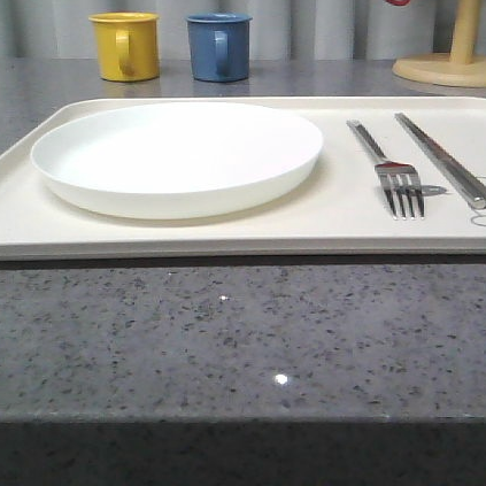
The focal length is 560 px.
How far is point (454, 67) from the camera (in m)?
0.664
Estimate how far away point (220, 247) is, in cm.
26.1
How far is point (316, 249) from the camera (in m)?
0.262
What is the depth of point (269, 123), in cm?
43.5
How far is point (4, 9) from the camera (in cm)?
76.0
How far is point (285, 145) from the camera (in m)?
0.415
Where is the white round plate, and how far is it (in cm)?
(78, 160), 38.7 cm
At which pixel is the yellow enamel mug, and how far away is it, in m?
(126, 45), 0.604 m
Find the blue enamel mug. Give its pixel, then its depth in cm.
(218, 40), 60.3 cm
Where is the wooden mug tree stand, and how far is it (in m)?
(457, 68), 0.662 m
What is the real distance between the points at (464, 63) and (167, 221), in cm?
49.0
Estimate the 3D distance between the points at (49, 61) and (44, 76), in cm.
3.0
